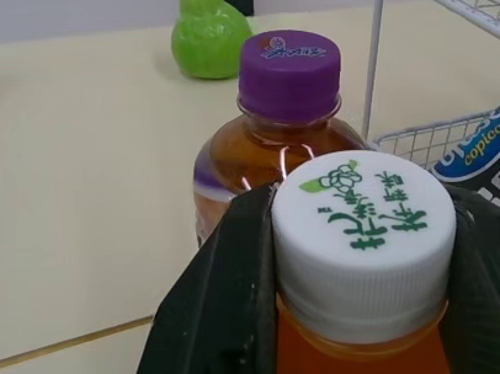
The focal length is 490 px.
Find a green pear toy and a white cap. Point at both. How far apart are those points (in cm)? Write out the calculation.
Green pear toy: at (206, 27), depth ≈ 42.1 cm
White cap: at (365, 230), depth ≈ 7.6 cm
Difference in the image plane ≈ 15.3 cm
Depth difference = 42.1 − 7.6 = 34.5 cm
Total distance = √(difference in the image plane² + depth difference²) = √(15.3² + 34.5²) = 37.7 cm
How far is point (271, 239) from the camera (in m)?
0.080
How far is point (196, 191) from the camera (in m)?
0.147
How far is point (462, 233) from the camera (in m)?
0.077
